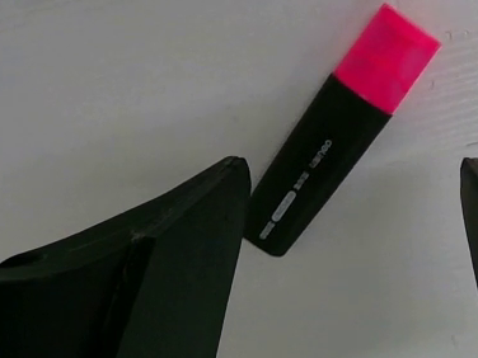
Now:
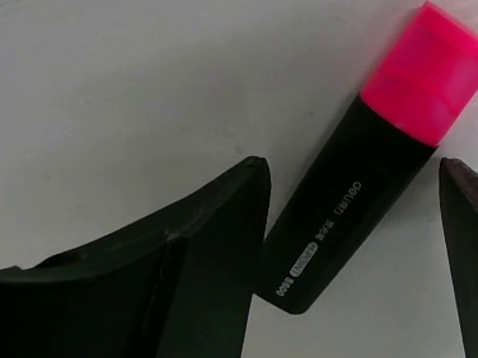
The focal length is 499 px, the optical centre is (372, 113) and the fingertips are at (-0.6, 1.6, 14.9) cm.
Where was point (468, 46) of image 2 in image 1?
[417, 38]
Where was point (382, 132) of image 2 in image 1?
[350, 101]
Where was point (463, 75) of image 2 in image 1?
[412, 60]
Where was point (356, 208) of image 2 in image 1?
[327, 163]
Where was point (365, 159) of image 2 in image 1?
[337, 123]
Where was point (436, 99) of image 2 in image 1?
[393, 78]
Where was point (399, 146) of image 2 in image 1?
[364, 113]
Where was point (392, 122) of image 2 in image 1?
[359, 94]
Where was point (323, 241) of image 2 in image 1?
[300, 190]
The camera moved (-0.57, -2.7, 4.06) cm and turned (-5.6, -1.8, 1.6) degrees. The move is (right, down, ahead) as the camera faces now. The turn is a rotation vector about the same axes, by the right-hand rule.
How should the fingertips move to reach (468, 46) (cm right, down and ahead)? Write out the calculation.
Match in image 1: (417, 38)
Lens distortion: small
With the camera's turn undone = (417, 38) rotated by (5.6, 1.8, -1.6) degrees = (431, -15)
Shift in y = -15 - 46 = -61 px
Pixels from centre = -15 - 113 = -128 px
Depth = (focal length · move down - pixels from centre · move ahead) / shift = (499 · (-2.7) - (-128) · 4.06) / (-61) = (-1347.3 - (-519.68)) / (-61) = -827.62 / (-61) = 13.6 cm
Right of the camera = (x - centre x) · depth / focal length = (468 - 372) · 13.6 / 499 = 2.6 cm
Down from the camera = (y - centre y) · depth / focal length = (46 - 113) · 13.6 / 499 = -1.8 cm
Offset = (right, down, depth) - fingertips = (2.6, -1.8, 13.6) - (-0.6, 1.6, 14.9) = (3.2, -3.4, -1.3) cm
Between the fingers? no
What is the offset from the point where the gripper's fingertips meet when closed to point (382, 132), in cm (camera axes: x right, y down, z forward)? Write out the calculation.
Match in image 1: (350, 101)
Lens distortion: small
With the camera's turn undone = (350, 101) rotated by (5.6, 1.8, -1.6) degrees = (365, 52)
Shift in y = 52 - 132 = -80 px
Pixels from centre = 52 - 113 = -61 px
Depth = (focal length · move down - pixels from centre · move ahead) / shift = (499 · (-2.7) - (-61) · 4.06) / (-80) = (-1347.3 - (-247.66)) / (-80) = -1099.64 / (-80) = 13.7 cm
Right of the camera = (x - centre x) · depth / focal length = (382 - 372) · 13.7 / 499 = 0.3 cm
Down from the camera = (y - centre y) · depth / focal length = (132 - 113) · 13.7 / 499 = 0.5 cm
Offset = (right, down, depth) - fingertips = (0.3, 0.5, 13.7) - (-0.6, 1.6, 14.9) = (0.9, -1.1, -1.2) cm
Between the fingers? maybe
